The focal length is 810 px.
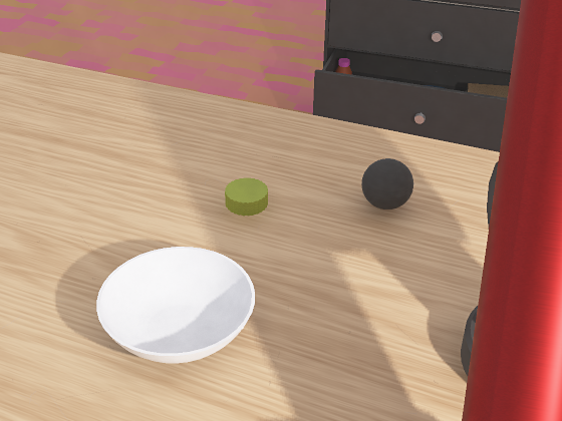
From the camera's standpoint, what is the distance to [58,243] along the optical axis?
2.810 feet

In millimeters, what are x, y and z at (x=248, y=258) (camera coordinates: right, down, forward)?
(-34, 50, 842)

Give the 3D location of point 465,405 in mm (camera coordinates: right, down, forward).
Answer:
(121, 128, 540)

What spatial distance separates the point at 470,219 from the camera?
0.900 m

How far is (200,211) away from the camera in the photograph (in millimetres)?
905

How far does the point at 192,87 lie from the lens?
2736 millimetres

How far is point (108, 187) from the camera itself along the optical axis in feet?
3.080

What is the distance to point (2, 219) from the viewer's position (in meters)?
0.889

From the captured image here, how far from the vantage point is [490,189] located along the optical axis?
658 mm

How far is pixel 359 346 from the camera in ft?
2.445

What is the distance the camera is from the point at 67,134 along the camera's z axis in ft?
3.386
